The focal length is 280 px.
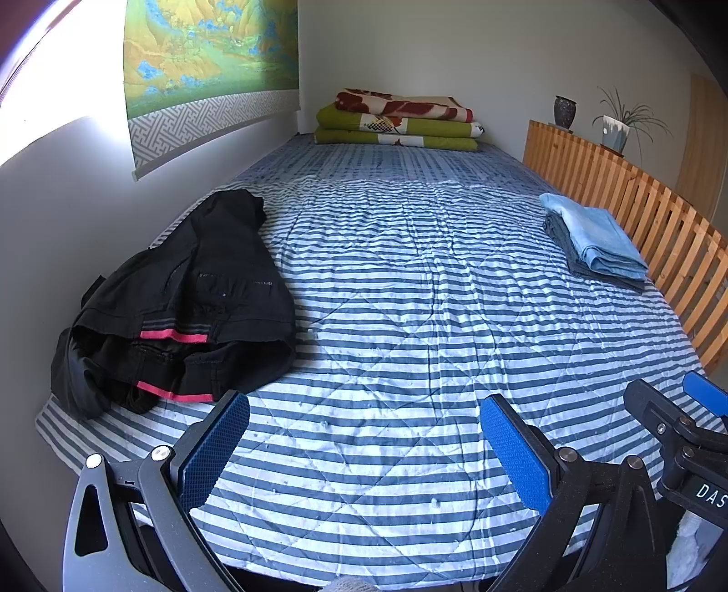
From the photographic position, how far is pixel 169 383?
0.993 ft

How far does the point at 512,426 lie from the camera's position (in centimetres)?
8.3

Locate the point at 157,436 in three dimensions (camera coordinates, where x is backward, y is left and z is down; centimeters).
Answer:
(-26.6, 27.2, 17.0)

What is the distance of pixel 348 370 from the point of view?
1.144ft

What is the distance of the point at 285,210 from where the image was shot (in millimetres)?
693

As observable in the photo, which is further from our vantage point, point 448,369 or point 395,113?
point 395,113

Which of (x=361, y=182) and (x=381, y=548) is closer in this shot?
(x=381, y=548)

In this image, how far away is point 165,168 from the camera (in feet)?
2.01

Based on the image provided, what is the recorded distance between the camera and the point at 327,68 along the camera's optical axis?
139.4cm

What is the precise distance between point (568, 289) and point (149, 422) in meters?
0.76

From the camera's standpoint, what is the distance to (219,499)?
222mm

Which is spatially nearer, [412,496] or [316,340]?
[412,496]

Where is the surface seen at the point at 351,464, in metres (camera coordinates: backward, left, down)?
(-0.262, 0.012, 0.164)

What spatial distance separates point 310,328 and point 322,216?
35.8cm

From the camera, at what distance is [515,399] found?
305 millimetres

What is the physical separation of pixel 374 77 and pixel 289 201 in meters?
1.48

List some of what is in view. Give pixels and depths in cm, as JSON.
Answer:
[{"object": "bed", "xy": [410, 319], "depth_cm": 41.1}]

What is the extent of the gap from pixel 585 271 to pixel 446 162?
869 mm
